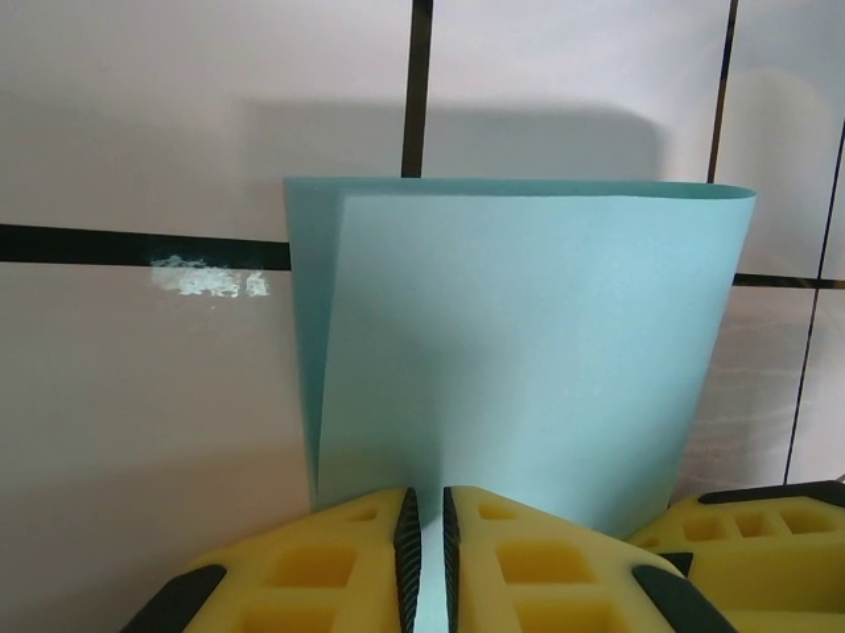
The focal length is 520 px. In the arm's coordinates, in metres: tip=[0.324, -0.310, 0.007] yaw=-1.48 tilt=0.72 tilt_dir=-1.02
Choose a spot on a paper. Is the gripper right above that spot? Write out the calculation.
Paper: at (508, 336)
Where the gripper would land: (425, 508)
Gap right in the picture ≈ 0.014 m
Gap up in the picture ≈ 0.031 m
Picture right, in the arm's axes = (cos(yaw), sin(yaw)) = (cos(-1.48), sin(-1.48)) = (0.091, -0.996)
Picture up, in the arm's axes = (-sin(yaw), cos(yaw)) = (0.996, 0.091)
Move = gap right * picture right + gap up * picture up = 0.014 * (0.091, -0.996) + 0.031 * (0.996, 0.091) = (0.032, -0.011) m
New position = tip + move = (0.324, -0.310) + (0.032, -0.011) = (0.356, -0.321) m
Length of the move = sqrt(0.032^2 + (-0.011)^2) = 0.034 m
Lined up (within 0.02 m)? 0.034 >= 0.02, so no
